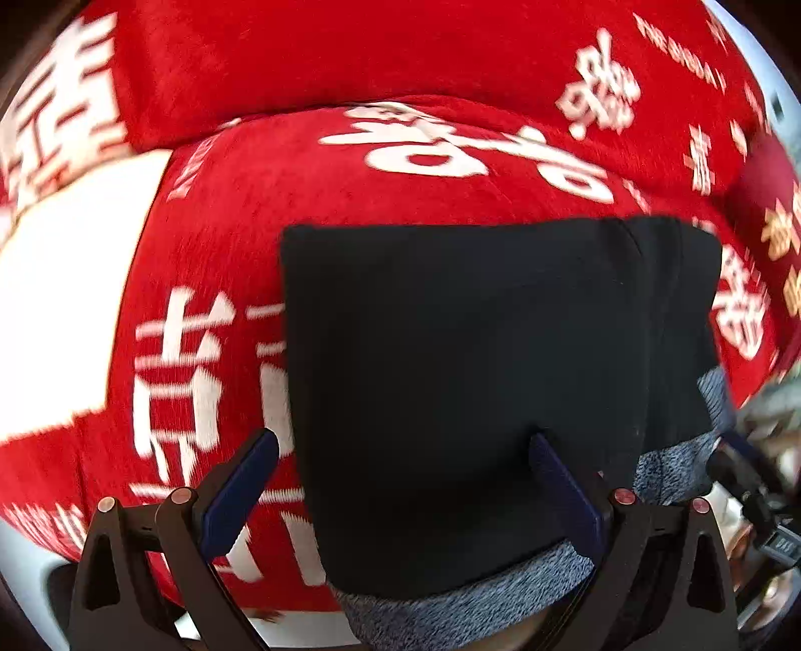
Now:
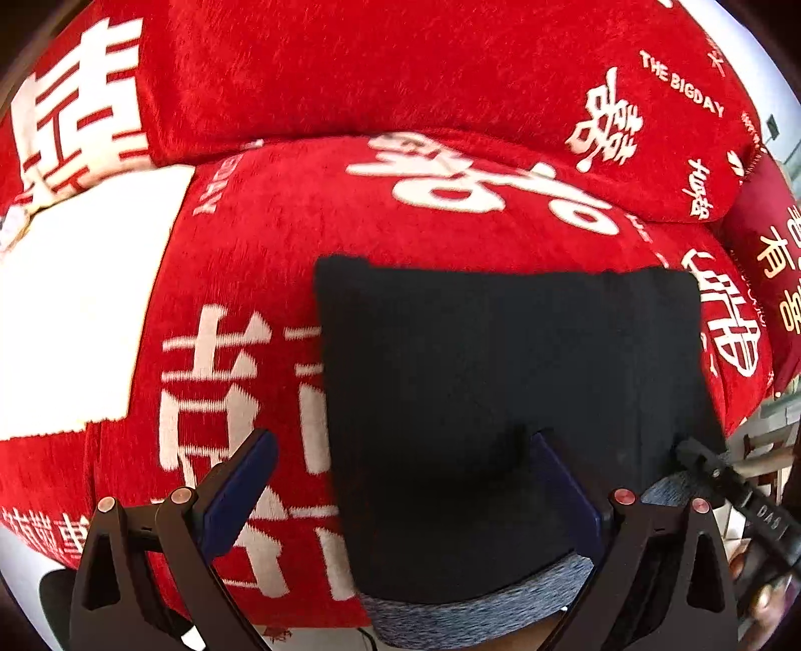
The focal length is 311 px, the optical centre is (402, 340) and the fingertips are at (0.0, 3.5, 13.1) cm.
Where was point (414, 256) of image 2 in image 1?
[385, 223]
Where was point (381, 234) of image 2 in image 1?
[352, 203]
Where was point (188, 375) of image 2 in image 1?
[158, 361]
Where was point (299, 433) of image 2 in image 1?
[260, 415]
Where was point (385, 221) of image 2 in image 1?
[357, 190]
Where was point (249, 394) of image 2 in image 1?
[213, 377]
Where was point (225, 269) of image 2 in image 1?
[193, 251]
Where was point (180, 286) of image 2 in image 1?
[152, 272]
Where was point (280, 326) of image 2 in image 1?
[244, 305]
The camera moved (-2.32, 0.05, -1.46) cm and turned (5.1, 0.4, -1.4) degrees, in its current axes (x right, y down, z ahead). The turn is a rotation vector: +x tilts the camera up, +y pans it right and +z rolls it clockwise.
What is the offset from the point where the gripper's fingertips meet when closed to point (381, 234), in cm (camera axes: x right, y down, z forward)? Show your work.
In image 1: (352, 203)
Lens distortion: too large to triangulate
Estimated depth ≈ 26.2 cm
Right of the camera ≈ -1.8 cm
Down from the camera ≈ -9.3 cm
From the fingertips = (right, down, depth) − fingertips = (-1.8, -9.3, 26.2) − (0.0, 3.5, 13.1) = (-1.8, -12.8, 13.1) cm
Between the fingers? no
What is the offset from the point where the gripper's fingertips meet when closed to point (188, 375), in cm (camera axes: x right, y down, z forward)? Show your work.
In image 1: (158, 361)
Lens distortion: too large to triangulate
Estimated depth ≈ 18.2 cm
Right of the camera ≈ -15.1 cm
Down from the camera ≈ 2.5 cm
From the fingertips = (right, down, depth) − fingertips = (-15.1, 2.5, 18.2) − (0.0, 3.5, 13.1) = (-15.1, -1.0, 5.1) cm
Between the fingers? no
